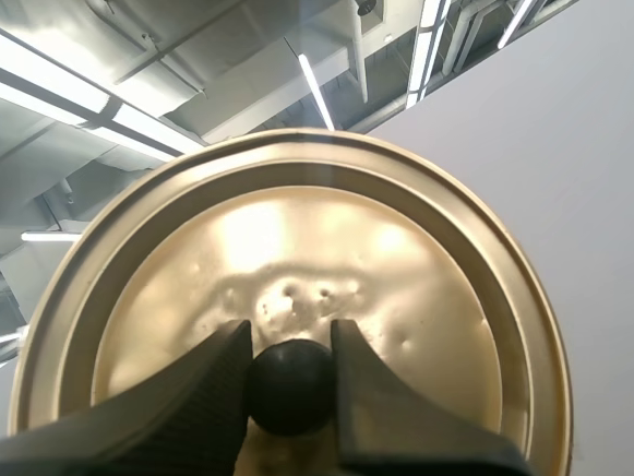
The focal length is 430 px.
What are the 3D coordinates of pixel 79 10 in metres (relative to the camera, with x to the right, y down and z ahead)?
(-1.114, -1.068, 2.011)

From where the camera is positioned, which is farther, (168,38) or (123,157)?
(123,157)

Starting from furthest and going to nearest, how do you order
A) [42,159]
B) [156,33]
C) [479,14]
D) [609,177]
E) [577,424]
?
1. [479,14]
2. [42,159]
3. [156,33]
4. [609,177]
5. [577,424]

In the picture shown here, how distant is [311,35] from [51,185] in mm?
2041

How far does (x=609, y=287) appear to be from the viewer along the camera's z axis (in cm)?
38.3

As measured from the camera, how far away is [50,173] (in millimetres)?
2836

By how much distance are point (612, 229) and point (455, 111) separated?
0.782 feet

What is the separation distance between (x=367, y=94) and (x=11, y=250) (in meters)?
3.36

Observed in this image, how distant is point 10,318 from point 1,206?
1.37m

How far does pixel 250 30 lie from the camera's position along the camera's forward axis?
2.51 meters

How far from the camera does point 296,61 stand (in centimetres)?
306.0

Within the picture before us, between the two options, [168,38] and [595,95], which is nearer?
[595,95]

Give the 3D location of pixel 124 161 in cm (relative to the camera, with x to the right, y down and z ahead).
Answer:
(-149.9, -60.3, 337.0)

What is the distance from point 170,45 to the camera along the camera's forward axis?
2371 mm

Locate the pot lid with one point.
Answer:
[308,239]

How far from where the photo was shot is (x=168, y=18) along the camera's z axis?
2.22m

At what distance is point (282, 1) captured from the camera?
239.2 cm

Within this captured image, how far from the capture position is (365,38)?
321.8cm
